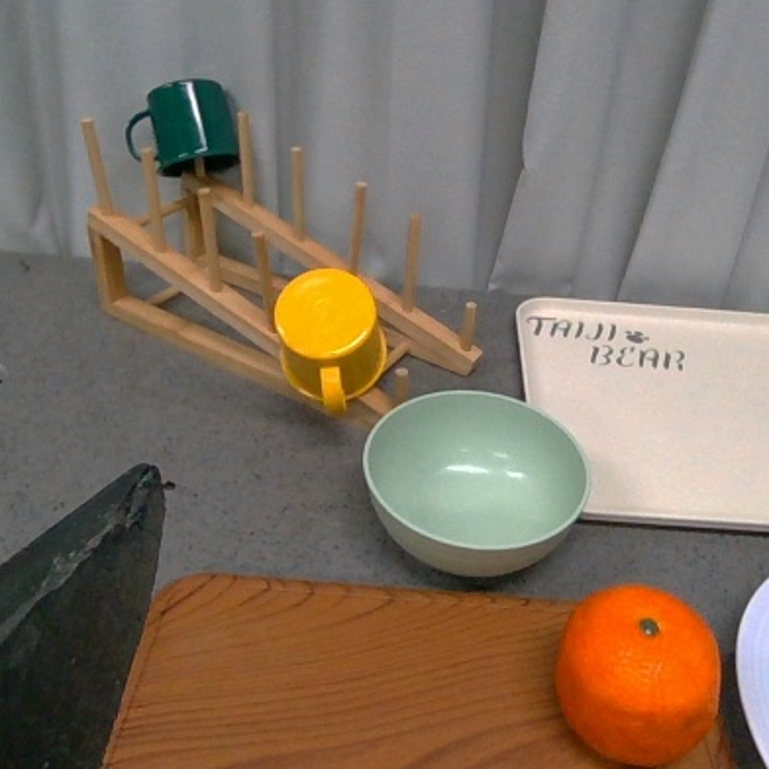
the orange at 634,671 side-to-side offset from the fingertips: 9 cm to the right.
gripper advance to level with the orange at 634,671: 15 cm.
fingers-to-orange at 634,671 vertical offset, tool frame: 23 cm down.
